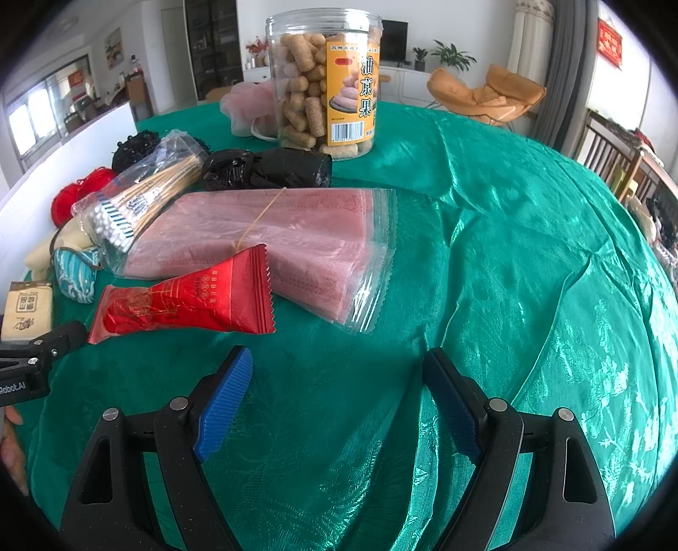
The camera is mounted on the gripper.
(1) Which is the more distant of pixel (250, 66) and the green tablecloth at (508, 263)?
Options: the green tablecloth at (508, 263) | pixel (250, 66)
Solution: pixel (250, 66)
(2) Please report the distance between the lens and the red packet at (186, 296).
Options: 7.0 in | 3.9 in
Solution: 3.9 in
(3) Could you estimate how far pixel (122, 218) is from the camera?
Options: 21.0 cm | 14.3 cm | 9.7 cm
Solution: 14.3 cm
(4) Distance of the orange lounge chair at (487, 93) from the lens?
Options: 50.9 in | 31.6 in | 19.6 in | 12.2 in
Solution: 50.9 in
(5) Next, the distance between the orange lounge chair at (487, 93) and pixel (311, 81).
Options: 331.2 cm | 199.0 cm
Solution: 199.0 cm
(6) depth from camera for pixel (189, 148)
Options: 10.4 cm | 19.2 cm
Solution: 19.2 cm
